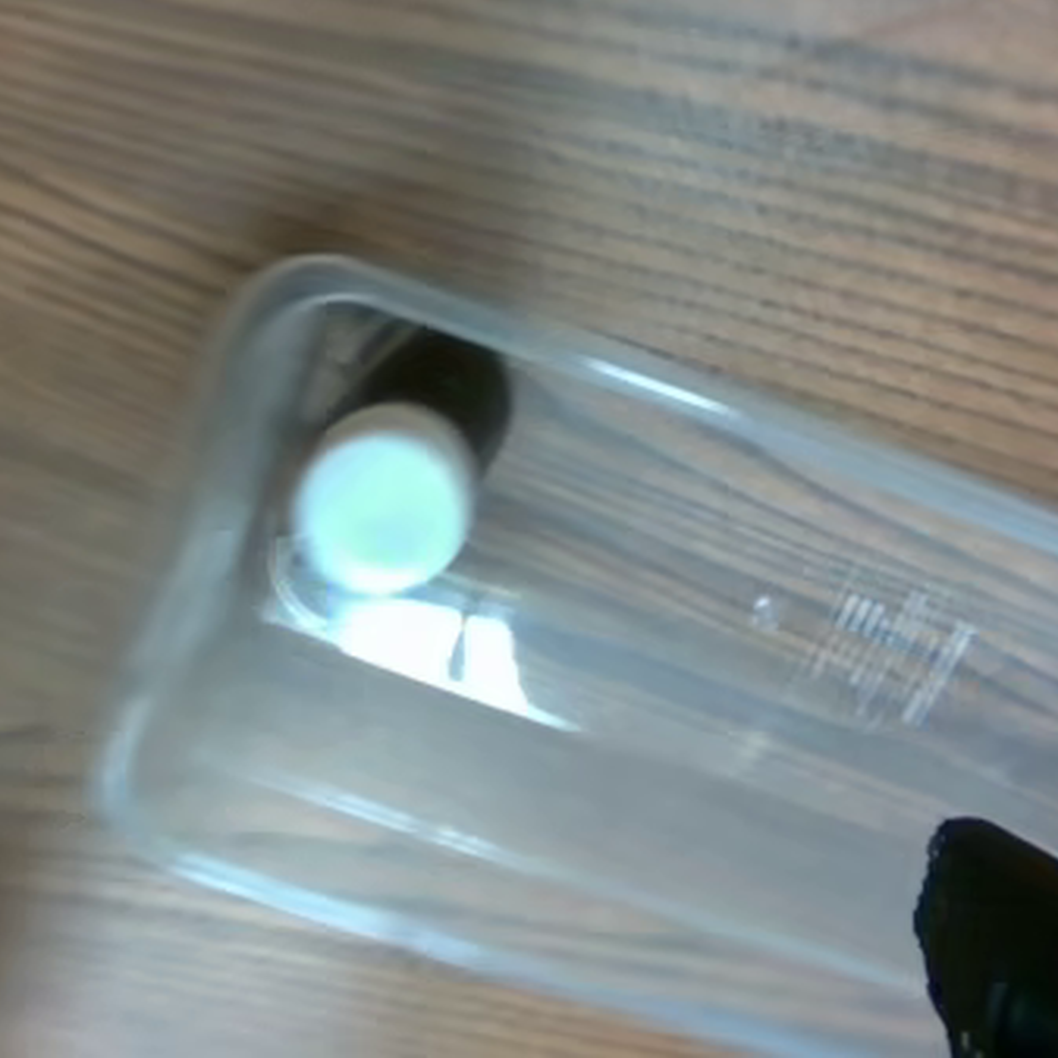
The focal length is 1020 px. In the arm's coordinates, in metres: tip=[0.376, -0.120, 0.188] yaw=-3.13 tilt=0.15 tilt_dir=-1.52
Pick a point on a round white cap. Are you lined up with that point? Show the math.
Round white cap: at (381, 510)
Going straight down, the gripper lands at: (427, 549)
Offset right in the image ≈ -0.008 m
Offset up in the image ≈ 0.007 m
Image right, in the arm's axes = (cos(yaw), sin(yaw)) = (cos(-3.13), sin(-3.13)) = (-1.000, -0.012)
Image up, in the arm's axes = (-sin(yaw), cos(yaw)) = (0.012, -1.000)
Move = offset right · image right + offset up · image up = -0.008 · (-1.000, -0.012) + 0.007 · (0.012, -1.000) = (0.008, -0.007) m
Goal = tip + move = (0.376, -0.120) + (0.008, -0.007) = (0.384, -0.127) m
Length of the move = √(0.008² + (-0.007)²) = 0.011 m
Lined up (within 0.02 m)? 0.011 < 0.02, so yes
